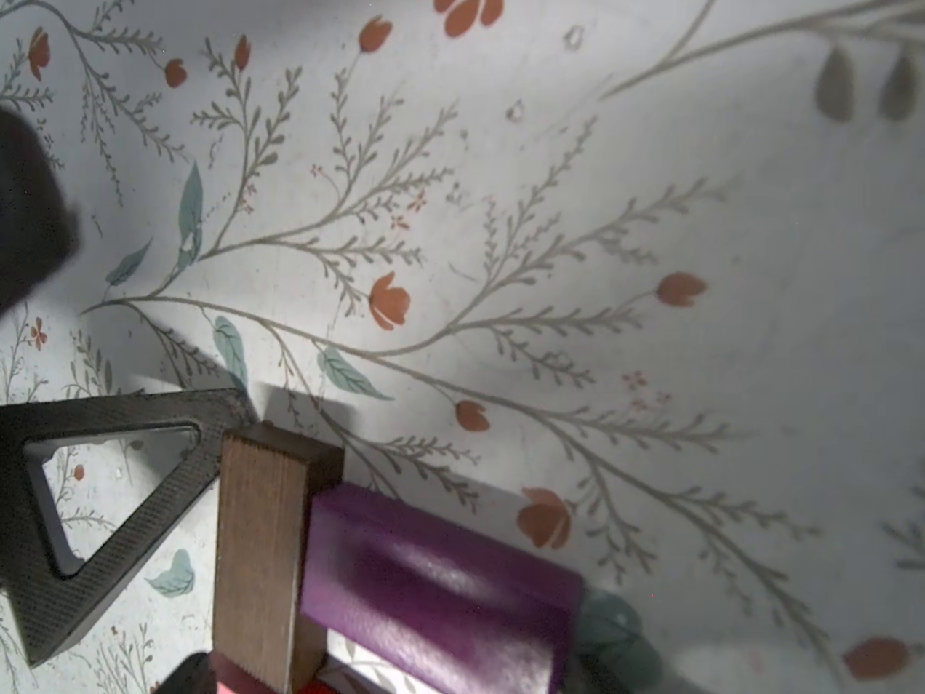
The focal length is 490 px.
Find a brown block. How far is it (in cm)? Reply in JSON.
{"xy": [278, 466], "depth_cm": 11.8}
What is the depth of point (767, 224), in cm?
7.8
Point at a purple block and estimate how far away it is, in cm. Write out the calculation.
Location: (462, 608)
Endpoints: (306, 558), (565, 663)
Apparent span = sqrt((565 - 306)**2 + (663 - 558)**2) = 279 px
Physical span ~ 5.9 cm
Distance = focal length * physical span / apparent span = 490 * 5.9 / 279 = 10.4 cm
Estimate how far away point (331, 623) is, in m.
0.115
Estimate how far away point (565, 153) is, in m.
0.092
